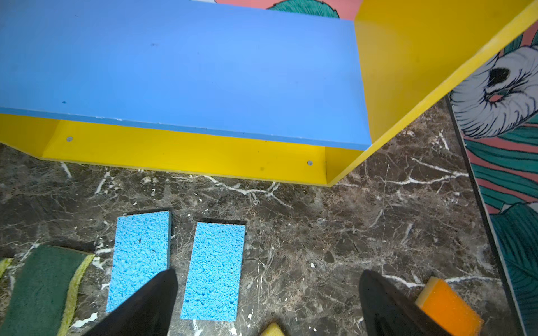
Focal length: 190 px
If you removed whichever of the blue sponge seen at (211, 291) or the orange sponge seen at (440, 302) is further left in the image, which would remain?
the orange sponge

Is the orange sponge seen at (440, 302) lost if only the left half of the frame is kept?
yes

Would a small move of the gripper to the camera's left take it farther from the blue sponge seen at (211, 291)?
no

